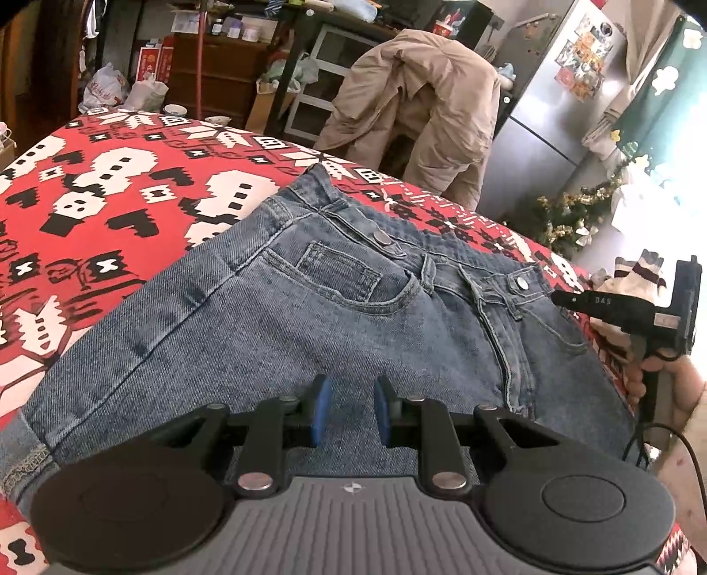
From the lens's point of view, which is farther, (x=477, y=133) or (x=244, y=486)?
(x=477, y=133)

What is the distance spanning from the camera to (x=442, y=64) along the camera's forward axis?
0.721m

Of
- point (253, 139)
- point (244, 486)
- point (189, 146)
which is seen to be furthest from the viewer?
point (253, 139)

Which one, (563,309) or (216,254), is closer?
(216,254)

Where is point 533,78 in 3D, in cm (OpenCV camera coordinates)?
(78.5, -100.5, 101.3)

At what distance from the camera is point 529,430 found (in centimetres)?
7.8

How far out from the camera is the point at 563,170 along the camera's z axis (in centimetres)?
132.2

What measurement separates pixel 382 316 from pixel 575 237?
1470 mm

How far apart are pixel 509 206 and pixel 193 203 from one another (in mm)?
1638

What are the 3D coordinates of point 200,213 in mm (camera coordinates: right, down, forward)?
(-119, -74, 228)

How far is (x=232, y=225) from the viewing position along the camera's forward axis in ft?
0.762

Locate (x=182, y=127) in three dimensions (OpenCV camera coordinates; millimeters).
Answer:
(-203, -214, 308)

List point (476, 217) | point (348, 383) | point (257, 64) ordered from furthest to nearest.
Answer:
point (257, 64) > point (476, 217) > point (348, 383)

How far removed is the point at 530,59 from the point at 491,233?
1.338 meters

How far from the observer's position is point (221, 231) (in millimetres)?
224

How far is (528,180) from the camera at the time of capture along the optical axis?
54.55 inches

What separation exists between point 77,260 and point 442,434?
0.740ft

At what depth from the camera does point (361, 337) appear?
19.8cm

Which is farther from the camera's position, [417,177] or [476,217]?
[417,177]

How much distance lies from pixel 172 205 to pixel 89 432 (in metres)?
0.182

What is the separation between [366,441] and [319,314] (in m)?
0.080

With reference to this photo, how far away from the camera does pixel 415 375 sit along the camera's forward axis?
195 mm

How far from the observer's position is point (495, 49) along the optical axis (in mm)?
1285
